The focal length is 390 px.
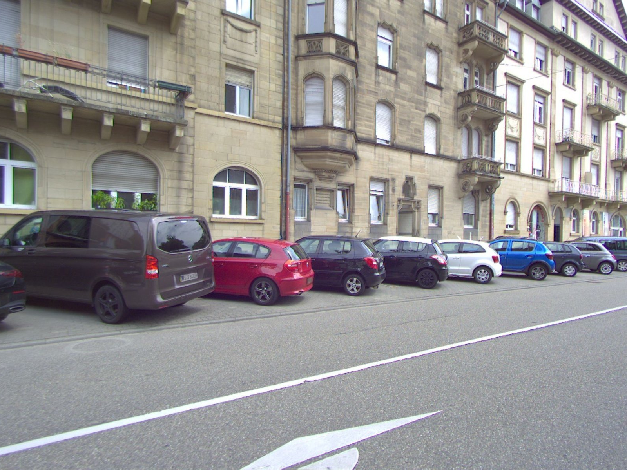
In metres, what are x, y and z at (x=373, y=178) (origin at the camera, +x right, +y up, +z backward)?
(2.93, 2.66, -18.91)

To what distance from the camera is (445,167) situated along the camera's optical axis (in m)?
21.7

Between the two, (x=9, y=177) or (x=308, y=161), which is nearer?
(x=9, y=177)

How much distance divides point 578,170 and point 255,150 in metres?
29.1

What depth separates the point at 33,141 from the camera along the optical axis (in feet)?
34.7

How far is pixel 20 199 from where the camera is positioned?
10.6m

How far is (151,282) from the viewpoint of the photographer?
645 cm

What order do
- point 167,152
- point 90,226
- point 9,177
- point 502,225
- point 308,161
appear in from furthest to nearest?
1. point 502,225
2. point 308,161
3. point 167,152
4. point 9,177
5. point 90,226

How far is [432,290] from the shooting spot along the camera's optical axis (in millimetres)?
10935

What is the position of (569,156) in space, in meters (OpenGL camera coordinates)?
(19.99, 5.88, -30.67)

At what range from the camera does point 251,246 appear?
972cm

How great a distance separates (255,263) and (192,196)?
243 inches

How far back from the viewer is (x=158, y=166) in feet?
41.0

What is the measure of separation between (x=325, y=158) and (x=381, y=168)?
4051 millimetres

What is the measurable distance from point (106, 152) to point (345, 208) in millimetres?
10121

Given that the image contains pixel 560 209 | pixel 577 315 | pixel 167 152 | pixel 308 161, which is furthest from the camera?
pixel 560 209

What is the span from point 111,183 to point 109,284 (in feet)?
21.9

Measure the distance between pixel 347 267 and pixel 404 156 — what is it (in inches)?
436

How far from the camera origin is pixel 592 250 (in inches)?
758

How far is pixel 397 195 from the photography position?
1963cm

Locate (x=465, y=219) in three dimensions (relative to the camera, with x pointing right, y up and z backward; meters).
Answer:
(9.40, 0.93, -24.09)

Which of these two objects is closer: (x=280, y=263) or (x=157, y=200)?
(x=280, y=263)

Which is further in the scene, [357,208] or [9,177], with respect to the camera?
[357,208]
